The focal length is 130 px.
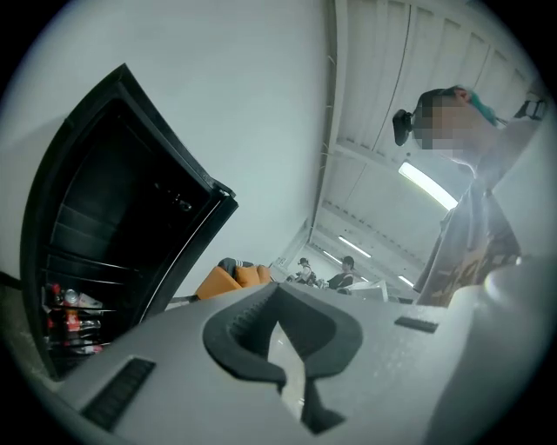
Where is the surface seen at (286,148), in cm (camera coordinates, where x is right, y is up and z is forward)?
(8.3, 69.9, 115.1)

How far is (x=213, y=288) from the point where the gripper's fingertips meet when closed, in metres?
1.33

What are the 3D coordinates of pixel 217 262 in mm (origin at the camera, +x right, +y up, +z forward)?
(-619, -422, 1235)

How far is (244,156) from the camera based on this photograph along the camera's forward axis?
2.748ft

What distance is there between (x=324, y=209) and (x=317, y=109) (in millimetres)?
2355

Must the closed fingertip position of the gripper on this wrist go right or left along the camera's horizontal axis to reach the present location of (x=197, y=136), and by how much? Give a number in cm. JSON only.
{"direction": "left", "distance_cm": 39.4}

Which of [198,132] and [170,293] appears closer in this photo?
[170,293]

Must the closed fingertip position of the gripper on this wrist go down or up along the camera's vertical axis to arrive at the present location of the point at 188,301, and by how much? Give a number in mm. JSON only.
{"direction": "down", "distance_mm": 793}

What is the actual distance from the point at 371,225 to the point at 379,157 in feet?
6.05

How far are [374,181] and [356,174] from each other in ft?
1.06

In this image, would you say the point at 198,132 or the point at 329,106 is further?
the point at 329,106

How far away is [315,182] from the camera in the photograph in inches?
92.84

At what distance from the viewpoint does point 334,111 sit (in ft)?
3.92

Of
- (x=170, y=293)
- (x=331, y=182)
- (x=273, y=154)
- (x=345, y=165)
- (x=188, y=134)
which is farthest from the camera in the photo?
(x=331, y=182)

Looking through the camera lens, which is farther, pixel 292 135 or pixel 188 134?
pixel 292 135

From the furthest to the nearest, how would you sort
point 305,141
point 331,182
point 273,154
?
1. point 331,182
2. point 305,141
3. point 273,154

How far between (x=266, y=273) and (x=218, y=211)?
168.8 cm

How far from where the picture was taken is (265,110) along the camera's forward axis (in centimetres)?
70.9

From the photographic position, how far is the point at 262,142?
0.88 m

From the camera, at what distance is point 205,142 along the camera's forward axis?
1.850 feet

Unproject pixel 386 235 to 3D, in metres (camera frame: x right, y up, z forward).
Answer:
(2.583, -0.343, 2.591)

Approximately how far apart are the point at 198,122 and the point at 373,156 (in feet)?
6.35

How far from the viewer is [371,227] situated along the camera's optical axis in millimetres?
2768

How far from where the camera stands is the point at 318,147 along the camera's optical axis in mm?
1686

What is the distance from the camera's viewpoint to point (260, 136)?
0.83m

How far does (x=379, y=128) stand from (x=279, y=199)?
1555 mm

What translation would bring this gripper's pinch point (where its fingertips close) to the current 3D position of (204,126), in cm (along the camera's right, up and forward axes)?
(-36.2, 51.6, 39.6)
